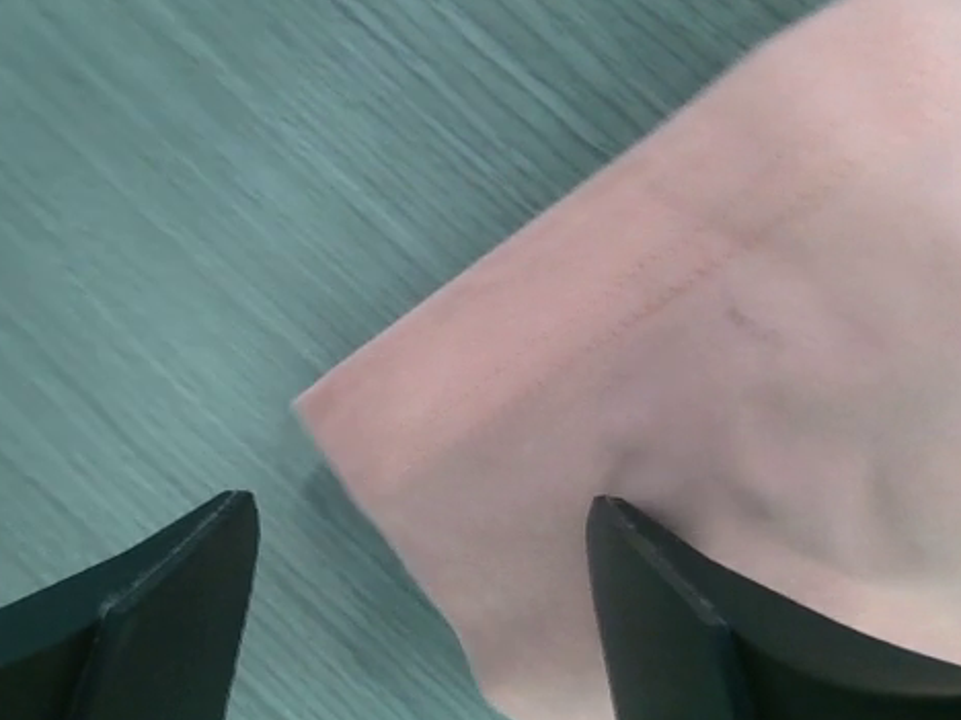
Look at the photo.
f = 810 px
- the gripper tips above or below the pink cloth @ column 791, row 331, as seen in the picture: Below.
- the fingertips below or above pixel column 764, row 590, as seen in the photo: Above.
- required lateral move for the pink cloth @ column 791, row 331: Right.
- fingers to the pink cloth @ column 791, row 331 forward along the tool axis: 13mm.
